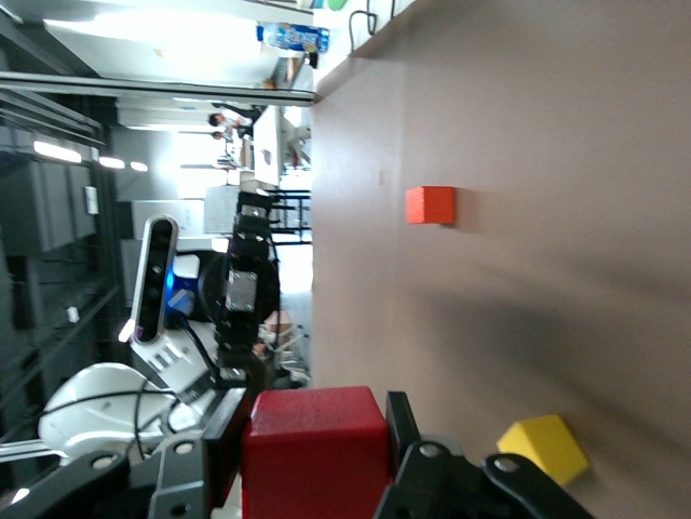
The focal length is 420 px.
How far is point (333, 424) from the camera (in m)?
0.141
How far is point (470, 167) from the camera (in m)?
0.534
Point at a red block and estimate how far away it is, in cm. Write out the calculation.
Location: (430, 204)
Endpoints: (406, 204), (455, 204)
Apparent span = 455 − 406 = 49 px
Real span ≈ 6.8 cm
Depth = focal length × real span ÷ apparent span = 420 × 6.8 ÷ 49 = 58.3 cm
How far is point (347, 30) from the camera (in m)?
1.005
